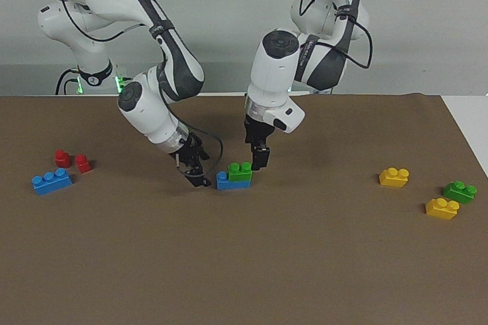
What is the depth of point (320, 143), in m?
1.13
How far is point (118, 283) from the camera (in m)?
0.86
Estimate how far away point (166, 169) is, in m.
1.06
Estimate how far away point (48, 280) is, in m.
0.86
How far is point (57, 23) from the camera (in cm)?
107.2
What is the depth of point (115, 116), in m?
1.18
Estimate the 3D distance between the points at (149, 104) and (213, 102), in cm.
50.1
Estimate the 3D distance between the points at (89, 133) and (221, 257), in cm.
58.2
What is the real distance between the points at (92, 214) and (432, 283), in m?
0.89
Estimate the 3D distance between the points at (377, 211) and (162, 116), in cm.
65.3
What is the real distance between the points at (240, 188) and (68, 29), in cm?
71.4
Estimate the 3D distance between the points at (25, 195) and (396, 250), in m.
1.02
